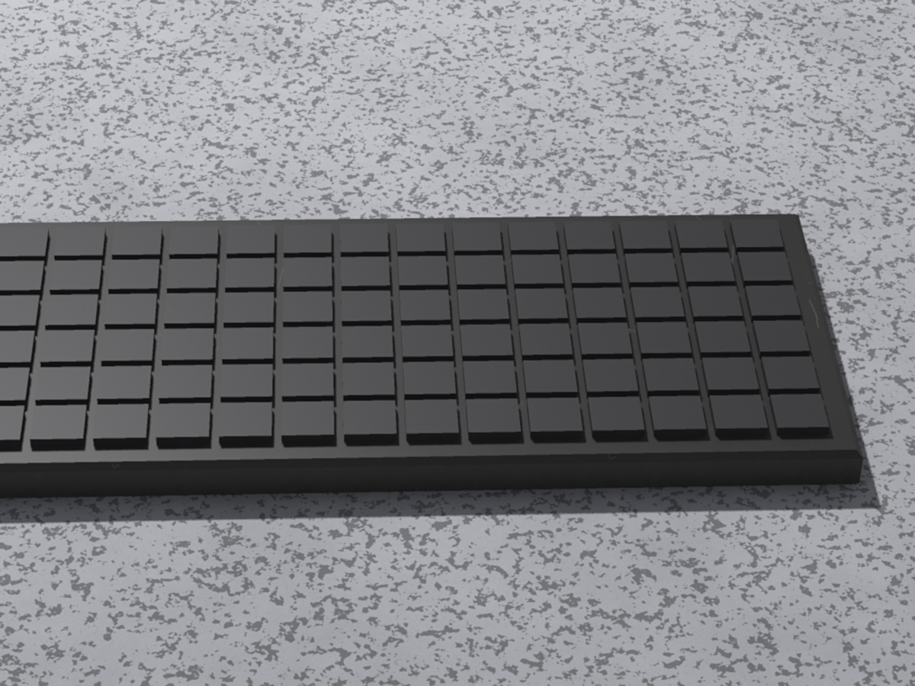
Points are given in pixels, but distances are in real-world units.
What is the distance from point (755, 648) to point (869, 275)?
7.50 inches

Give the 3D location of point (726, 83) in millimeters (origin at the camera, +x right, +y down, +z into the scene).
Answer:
(102, -99, 976)

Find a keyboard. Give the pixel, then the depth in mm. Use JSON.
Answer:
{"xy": [415, 356], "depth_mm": 812}

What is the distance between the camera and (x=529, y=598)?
0.75 m

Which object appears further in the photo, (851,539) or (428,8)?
(428,8)

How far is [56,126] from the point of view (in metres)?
0.94

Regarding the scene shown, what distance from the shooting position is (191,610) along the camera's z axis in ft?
2.44

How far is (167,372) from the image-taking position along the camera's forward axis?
80.3 centimetres

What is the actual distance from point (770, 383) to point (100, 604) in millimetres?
220

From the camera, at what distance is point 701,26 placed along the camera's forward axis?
100.9 cm

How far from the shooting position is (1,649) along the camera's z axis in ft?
2.39

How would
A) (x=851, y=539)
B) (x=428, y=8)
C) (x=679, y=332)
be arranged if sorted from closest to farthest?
(x=851, y=539) → (x=679, y=332) → (x=428, y=8)

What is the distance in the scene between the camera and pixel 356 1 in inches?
40.15

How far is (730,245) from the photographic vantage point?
2.848ft

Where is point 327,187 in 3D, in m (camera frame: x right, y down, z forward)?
(-0.046, -0.056, 0.916)

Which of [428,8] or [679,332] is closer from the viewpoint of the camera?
[679,332]

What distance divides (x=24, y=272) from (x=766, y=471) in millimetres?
252

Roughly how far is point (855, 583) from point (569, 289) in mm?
149
